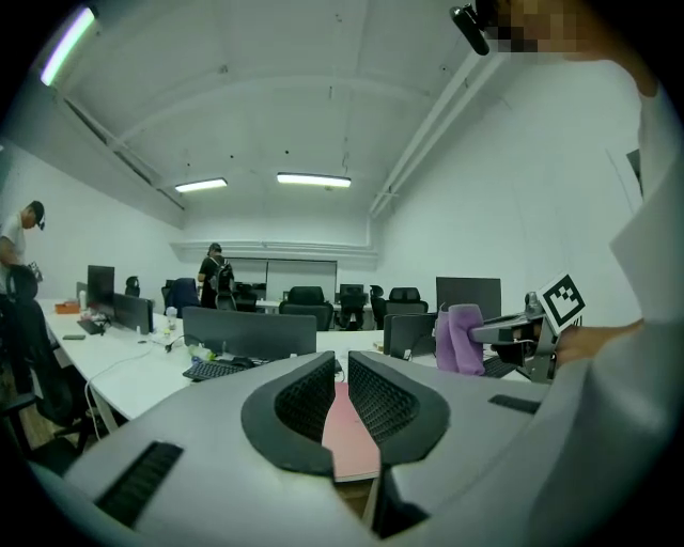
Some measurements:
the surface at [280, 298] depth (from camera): 382 cm
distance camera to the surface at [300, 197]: 361 cm
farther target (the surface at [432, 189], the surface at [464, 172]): the surface at [432, 189]
